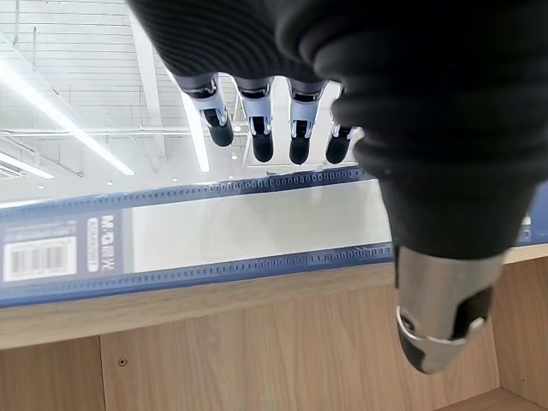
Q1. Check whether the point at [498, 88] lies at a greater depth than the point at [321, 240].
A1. No

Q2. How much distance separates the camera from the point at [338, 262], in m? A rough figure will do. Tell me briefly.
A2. About 0.12 m from the camera.

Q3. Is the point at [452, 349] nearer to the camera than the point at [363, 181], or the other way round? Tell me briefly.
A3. The point at [452, 349], by the look of it.

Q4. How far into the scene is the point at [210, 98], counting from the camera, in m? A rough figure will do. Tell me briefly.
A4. Close to 0.11 m.

